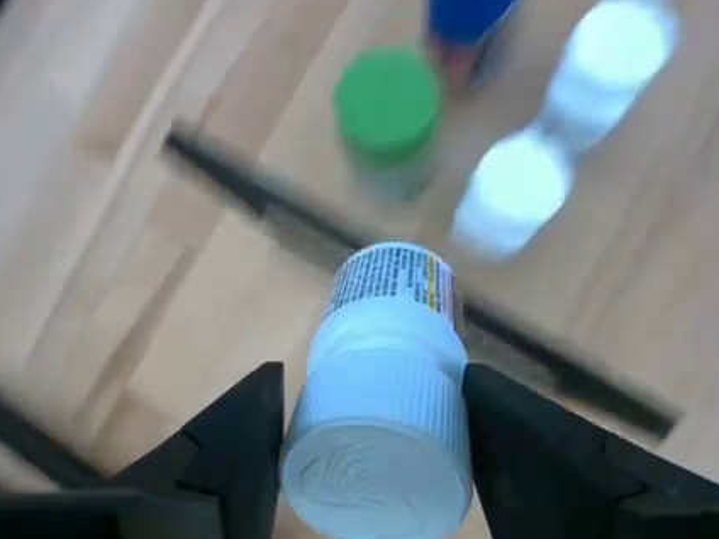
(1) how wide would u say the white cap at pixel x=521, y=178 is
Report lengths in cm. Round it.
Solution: 4 cm
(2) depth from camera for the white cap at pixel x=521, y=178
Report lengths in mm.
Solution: 235 mm
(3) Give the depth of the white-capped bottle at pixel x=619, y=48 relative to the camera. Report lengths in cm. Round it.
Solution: 23 cm
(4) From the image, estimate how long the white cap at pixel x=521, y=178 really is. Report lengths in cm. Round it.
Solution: 6 cm
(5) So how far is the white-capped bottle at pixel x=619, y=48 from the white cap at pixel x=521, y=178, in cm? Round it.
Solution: 7 cm
